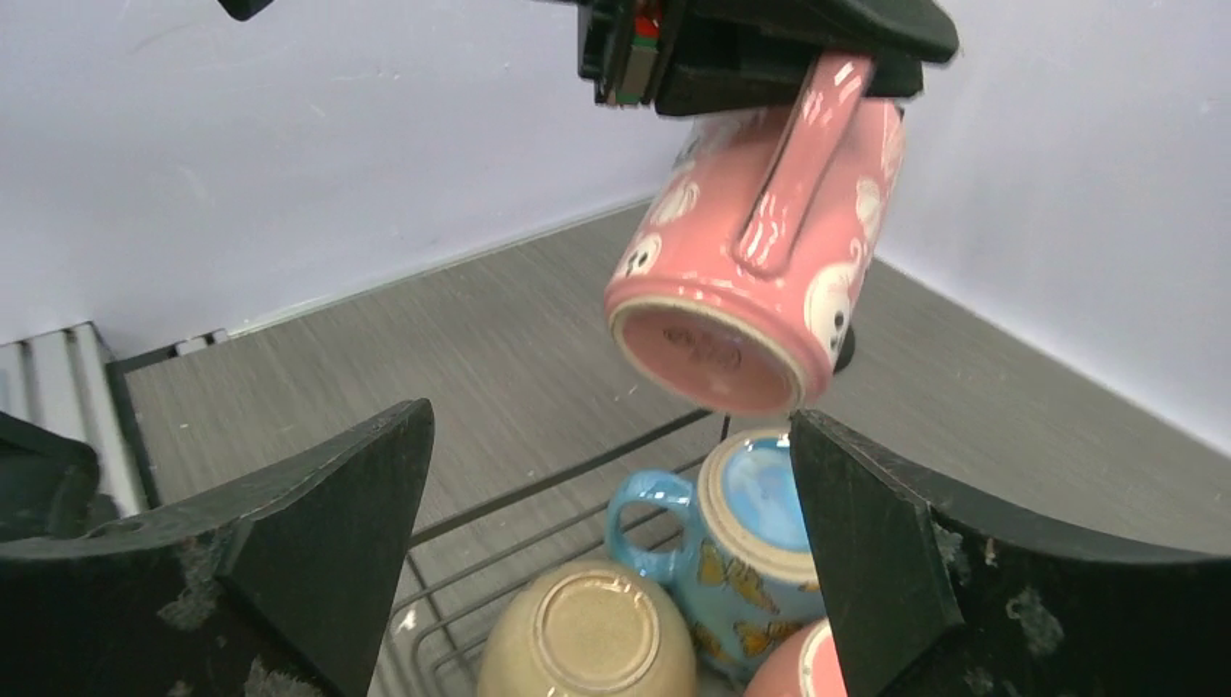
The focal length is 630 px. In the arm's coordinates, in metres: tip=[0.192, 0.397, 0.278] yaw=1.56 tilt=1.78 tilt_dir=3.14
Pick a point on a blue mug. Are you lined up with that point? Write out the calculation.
Blue mug: pixel (736, 574)
Where the gripper would land, going straight down: below the image
Gap right in the image ~ 0.063 m
Gap up in the image ~ 0.049 m
Image right, in the arm's axes = (cos(yaw), sin(yaw)) = (cos(1.56), sin(1.56)) = (0.011, 1.000)
Image up, in the arm's axes = (-sin(yaw), cos(yaw)) = (-1.000, 0.011)
Move = gap right * image right + gap up * image up = 0.063 * (0.011, 1.000) + 0.049 * (-1.000, 0.011) = (-0.048, 0.064) m
Goal = tip + move = (0.192, 0.397) + (-0.048, 0.064) = (0.144, 0.461) m
Distance to move = sqrt((-0.048)**2 + 0.064**2) = 0.080 m
Lined up (within 0.02 m)? 0.080 >= 0.02, so no
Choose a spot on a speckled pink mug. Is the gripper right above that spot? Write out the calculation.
Speckled pink mug: pixel (732, 289)
Where the gripper would land, going straight down: below the image
Gap right in the image ~ 0.035 m
Gap up in the image ~ 0.044 m
Image right, in the arm's axes = (cos(yaw), sin(yaw)) = (cos(1.56), sin(1.56)) = (0.011, 1.000)
Image up, in the arm's axes = (-sin(yaw), cos(yaw)) = (-1.000, 0.011)
Move = gap right * image right + gap up * image up = 0.035 * (0.011, 1.000) + 0.044 * (-1.000, 0.011) = (-0.044, 0.035) m
Goal = tip + move = (0.192, 0.397) + (-0.044, 0.035) = (0.148, 0.432) m
Distance to move = sqrt((-0.044)**2 + 0.035**2) = 0.056 m
Lined up (within 0.02 m)? 0.056 >= 0.02, so no
